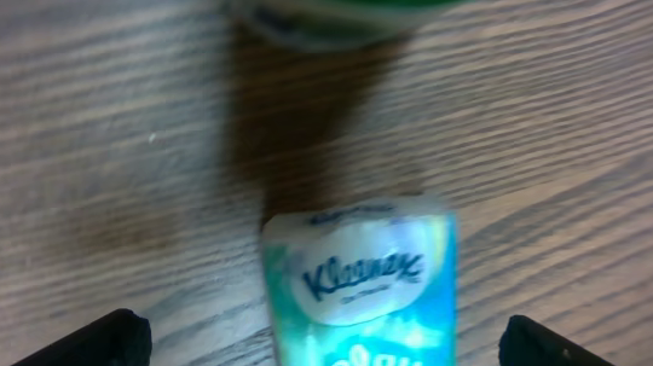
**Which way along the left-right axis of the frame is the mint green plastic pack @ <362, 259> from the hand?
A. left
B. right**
B

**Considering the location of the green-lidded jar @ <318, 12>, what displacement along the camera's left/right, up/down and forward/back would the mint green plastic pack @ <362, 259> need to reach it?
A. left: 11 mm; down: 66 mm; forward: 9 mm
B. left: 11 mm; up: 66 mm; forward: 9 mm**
B

